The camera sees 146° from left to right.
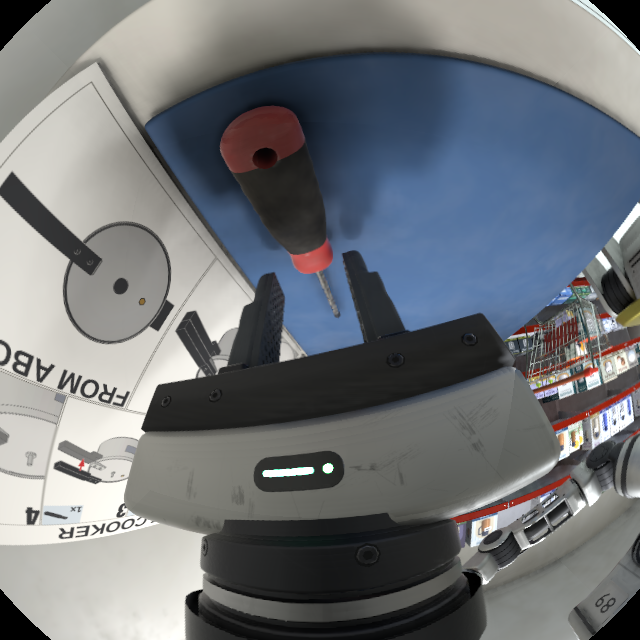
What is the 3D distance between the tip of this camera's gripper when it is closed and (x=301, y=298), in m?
0.080

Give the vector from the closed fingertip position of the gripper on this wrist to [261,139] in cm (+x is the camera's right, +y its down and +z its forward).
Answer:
(-1.5, -3.4, -8.3)

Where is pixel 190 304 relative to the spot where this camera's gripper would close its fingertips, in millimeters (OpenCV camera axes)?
(-88, 15, 14)

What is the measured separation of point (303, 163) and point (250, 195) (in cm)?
2.5

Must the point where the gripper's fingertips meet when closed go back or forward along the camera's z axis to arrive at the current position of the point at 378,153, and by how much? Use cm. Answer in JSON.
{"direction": "back", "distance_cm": 4.9}

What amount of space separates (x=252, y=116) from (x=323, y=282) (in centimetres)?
12.7

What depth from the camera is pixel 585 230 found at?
0.391 ft

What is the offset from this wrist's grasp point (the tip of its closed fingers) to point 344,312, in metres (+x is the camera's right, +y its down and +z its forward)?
(0.030, 0.019, 0.107)

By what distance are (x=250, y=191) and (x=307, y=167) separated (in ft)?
0.080

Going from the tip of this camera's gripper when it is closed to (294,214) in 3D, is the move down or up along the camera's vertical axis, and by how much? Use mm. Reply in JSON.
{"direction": "up", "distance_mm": 20}

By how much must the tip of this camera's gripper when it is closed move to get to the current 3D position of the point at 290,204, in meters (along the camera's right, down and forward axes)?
(-0.008, -0.022, -0.053)

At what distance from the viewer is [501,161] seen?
0.303 feet

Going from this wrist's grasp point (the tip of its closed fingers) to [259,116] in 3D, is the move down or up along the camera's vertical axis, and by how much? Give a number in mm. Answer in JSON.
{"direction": "up", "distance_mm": 44}

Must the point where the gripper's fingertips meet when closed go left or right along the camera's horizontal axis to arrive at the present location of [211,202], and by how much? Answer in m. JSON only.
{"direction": "left", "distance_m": 0.057}

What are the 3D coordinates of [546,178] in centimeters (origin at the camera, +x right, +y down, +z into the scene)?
(14.0, -8.7, 9.2)

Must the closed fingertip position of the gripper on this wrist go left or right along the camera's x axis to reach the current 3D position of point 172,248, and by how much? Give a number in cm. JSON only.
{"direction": "left", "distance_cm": 8.6}

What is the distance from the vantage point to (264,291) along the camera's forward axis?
0.427ft

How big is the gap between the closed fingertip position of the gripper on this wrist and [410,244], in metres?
0.074

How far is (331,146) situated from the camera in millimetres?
98

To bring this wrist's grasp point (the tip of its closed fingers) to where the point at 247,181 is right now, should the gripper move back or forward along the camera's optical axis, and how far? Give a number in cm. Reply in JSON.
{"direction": "back", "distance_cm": 6.7}
